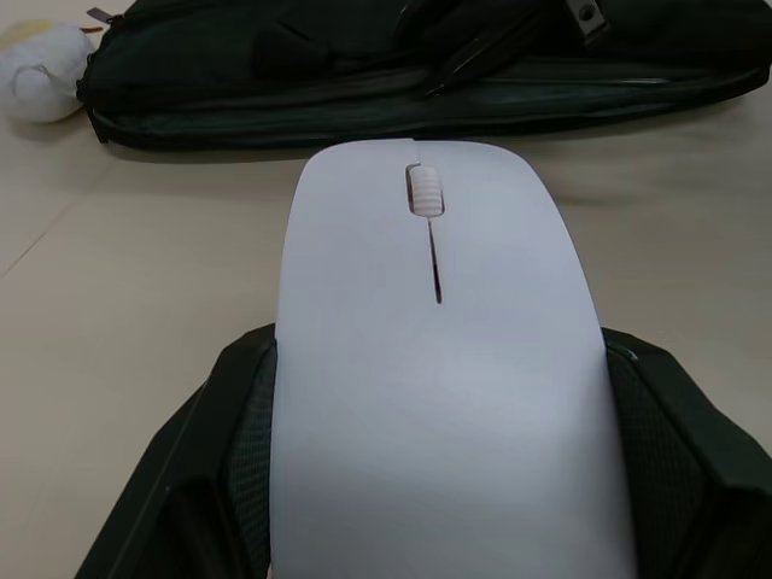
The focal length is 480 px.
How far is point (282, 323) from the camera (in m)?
0.082
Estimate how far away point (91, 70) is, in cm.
24.5
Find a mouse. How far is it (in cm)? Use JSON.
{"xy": [446, 445], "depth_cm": 7.0}
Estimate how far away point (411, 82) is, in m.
0.222
